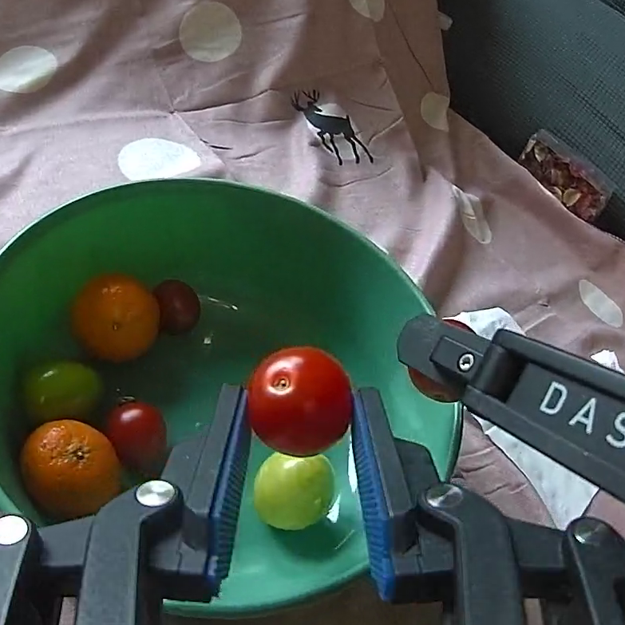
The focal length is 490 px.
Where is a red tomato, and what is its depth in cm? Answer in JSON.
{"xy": [298, 389], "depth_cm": 11.3}
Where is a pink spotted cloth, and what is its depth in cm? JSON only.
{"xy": [9, 4], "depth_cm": 36.4}
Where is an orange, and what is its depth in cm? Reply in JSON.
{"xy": [116, 310], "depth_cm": 22.1}
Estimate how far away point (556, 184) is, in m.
0.524
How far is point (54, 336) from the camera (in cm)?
21.4
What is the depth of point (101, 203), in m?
0.220
